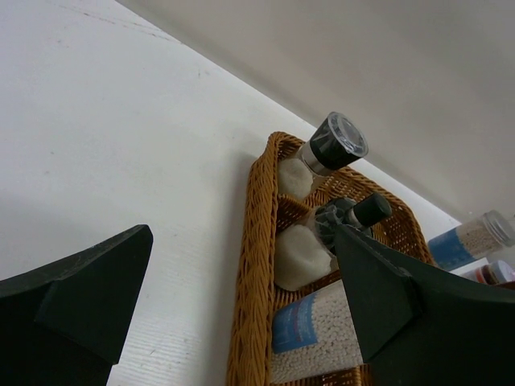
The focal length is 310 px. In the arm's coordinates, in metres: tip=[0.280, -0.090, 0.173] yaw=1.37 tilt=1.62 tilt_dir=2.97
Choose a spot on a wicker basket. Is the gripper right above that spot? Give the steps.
Wicker basket: pixel (270, 212)
Spot straight below the gripper: (134, 332)
Offset right in the picture ≈ 0.094 m
Offset up in the picture ≈ 0.122 m
Picture right, in the arm's axes = (cos(yaw), sin(yaw)) = (cos(1.37), sin(1.37)) = (0.199, 0.980)
Picture up, in the arm's axes = (-sin(yaw), cos(yaw)) = (-0.980, 0.199)
Move = offset right × picture right + offset up × picture up = 0.094 × (0.199, 0.980) + 0.122 × (-0.980, 0.199) = (-0.101, 0.116) m
New position = tip + move = (0.280, -0.090) + (-0.101, 0.116) = (0.179, 0.026) m
Distance to move = √((-0.101)² + 0.116²) = 0.154 m
Lined up (within 0.02 m)? 0.154 ≥ 0.02, so no
